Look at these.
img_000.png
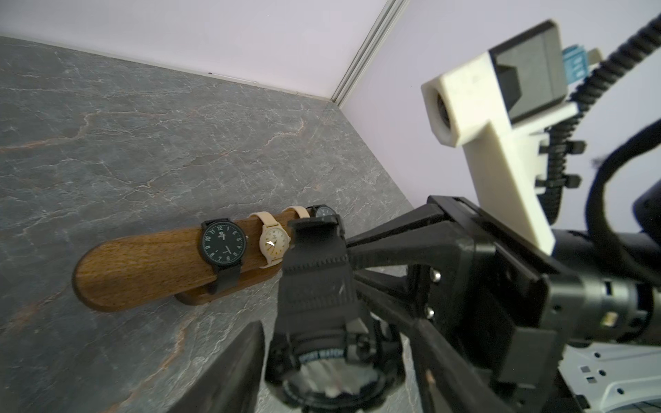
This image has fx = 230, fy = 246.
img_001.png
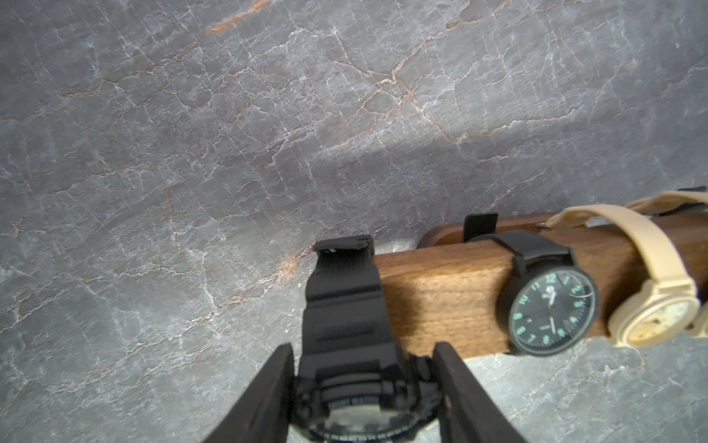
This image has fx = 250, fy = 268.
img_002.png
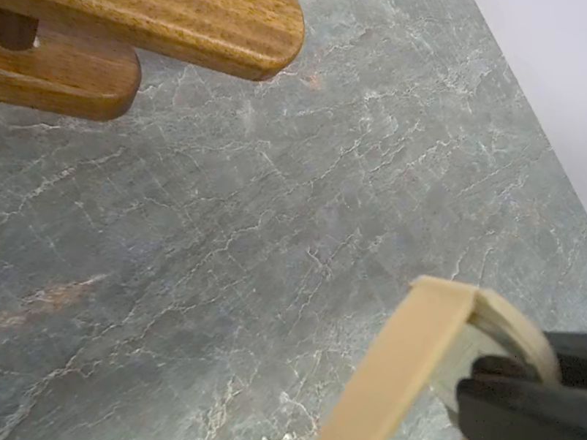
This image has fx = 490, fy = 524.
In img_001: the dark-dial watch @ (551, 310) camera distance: 10.3 cm
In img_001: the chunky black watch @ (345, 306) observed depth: 8.8 cm
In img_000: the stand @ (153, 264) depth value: 17.8 cm
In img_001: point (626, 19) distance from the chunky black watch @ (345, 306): 29.6 cm
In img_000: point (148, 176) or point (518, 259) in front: point (518, 259)
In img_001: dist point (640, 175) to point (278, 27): 30.2 cm
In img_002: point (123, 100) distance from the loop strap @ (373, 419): 22.6 cm
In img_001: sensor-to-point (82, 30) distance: 17.3 cm
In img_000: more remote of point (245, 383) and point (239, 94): point (239, 94)
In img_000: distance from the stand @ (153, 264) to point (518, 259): 23.2 cm
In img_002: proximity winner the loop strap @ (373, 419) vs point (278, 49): the loop strap @ (373, 419)
